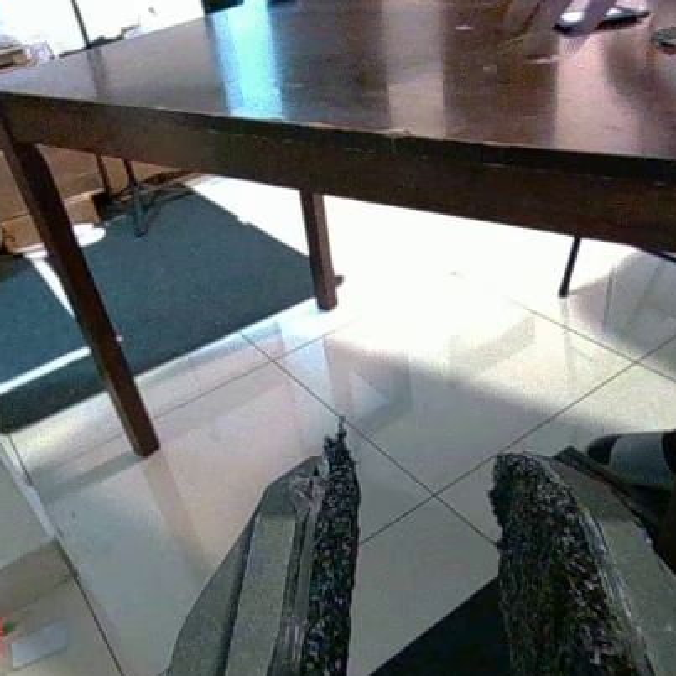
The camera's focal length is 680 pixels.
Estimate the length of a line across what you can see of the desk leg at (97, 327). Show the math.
True size: about 55.2 cm
Edges: (17, 141), (152, 452)
Apparent size = sqrt((152 - 17)^2 + (452 - 141)^2) = 339 px
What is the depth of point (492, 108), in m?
0.556
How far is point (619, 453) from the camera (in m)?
1.060
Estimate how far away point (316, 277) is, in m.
1.497
